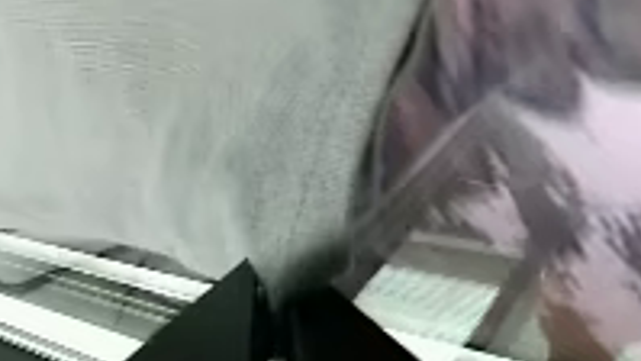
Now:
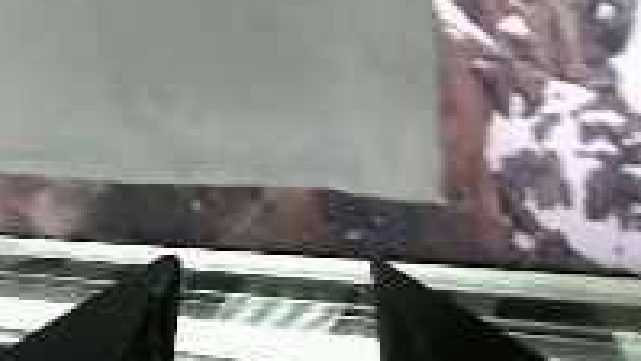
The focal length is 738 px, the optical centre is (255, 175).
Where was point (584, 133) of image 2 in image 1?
out of view
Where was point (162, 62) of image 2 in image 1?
[182, 48]
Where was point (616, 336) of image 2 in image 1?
out of view
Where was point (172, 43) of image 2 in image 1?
[192, 21]
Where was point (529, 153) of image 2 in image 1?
out of view
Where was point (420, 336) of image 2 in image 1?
on the gripper
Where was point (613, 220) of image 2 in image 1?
out of view
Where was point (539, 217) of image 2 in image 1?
out of view
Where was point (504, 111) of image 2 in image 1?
out of view
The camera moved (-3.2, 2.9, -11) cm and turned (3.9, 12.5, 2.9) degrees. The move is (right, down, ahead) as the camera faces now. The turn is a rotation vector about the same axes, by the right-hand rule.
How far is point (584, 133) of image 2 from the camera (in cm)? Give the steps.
Match in image 1: out of view, so can't triangulate
Estimated depth ≈ 27.7 cm
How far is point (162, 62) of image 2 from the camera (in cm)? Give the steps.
Match in image 1: (182, 48)
Lens distortion: small
With the camera's turn undone = (182, 48) rotated by (-3.9, -12.5, -2.9) degrees = (9, 103)
Disparity in x = 9 - 162 = -153 px
Pixels from centre = 9 - 255 = -246 px
Depth = (focal length × move right - pixels from centre × move ahead) / disparity = (738 × (-3.2) - (-246) × (-11)) / (-153) = (-2361.6 - 2706) / (-153) = -5067.6 / (-153) = 33.1 cm
